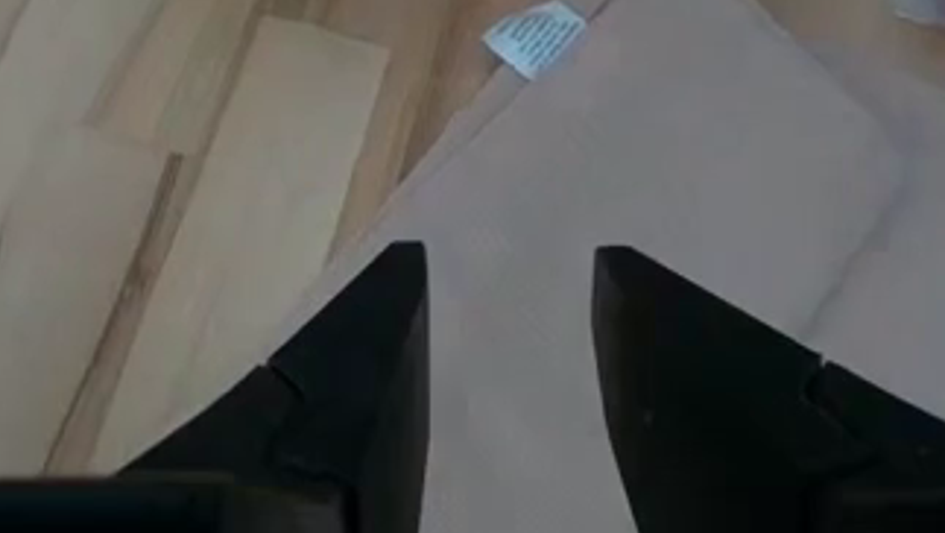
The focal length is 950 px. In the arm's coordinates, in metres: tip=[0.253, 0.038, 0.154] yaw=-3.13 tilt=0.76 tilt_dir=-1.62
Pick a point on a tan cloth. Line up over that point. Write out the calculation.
Tan cloth: at (715, 183)
Where the gripper would land: (432, 439)
Gap right in the image ≈ 0.083 m
Gap up in the image ≈ 0.071 m
Image right, in the arm's axes = (cos(yaw), sin(yaw)) = (cos(-3.13), sin(-3.13)) = (-1.000, -0.012)
Image up, in the arm's axes = (-sin(yaw), cos(yaw)) = (0.012, -1.000)
Move = gap right * image right + gap up * image up = 0.083 * (-1.000, -0.012) + 0.071 * (0.012, -1.000) = (-0.082, -0.072) m
New position = tip + move = (0.253, 0.038) + (-0.082, -0.072) = (0.171, -0.034) m
Length of the move = sqrt((-0.082)^2 + (-0.072)^2) = 0.109 m
Lined up to begin with (within 0.02 m)? 0.109 >= 0.02, so no
